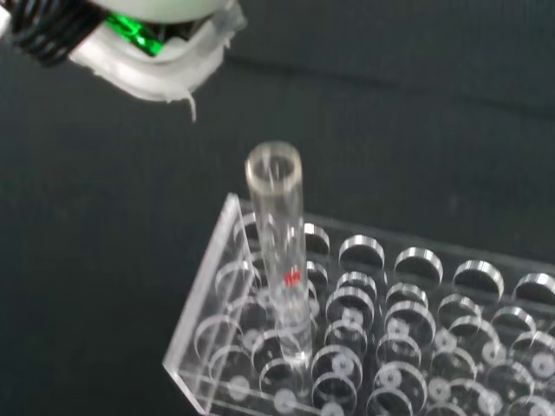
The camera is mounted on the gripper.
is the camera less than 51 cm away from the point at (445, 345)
Yes
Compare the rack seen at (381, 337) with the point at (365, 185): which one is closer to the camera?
The rack seen at (381, 337)
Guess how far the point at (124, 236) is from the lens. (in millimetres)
316 mm
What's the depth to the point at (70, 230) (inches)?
12.6 in
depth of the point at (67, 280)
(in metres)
0.303 m
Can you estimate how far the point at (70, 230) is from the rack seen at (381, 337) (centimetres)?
19.1 cm
